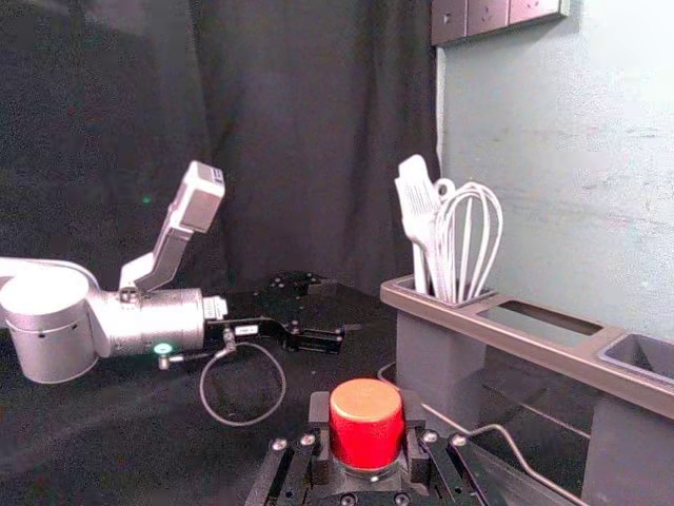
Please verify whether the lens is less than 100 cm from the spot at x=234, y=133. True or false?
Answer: true
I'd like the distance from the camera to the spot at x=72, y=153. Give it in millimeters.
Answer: The distance from the camera to the spot at x=72, y=153 is 685 mm.
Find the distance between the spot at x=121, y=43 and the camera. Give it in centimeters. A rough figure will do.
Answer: The camera sees the spot at x=121, y=43 at a depth of 67 cm.
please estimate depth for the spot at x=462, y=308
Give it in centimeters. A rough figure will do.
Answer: The estimated depth of the spot at x=462, y=308 from the camera is 28 cm.
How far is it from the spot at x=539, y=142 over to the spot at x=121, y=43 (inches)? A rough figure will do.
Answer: distance from the spot at x=539, y=142 to the spot at x=121, y=43 is roughly 30 in
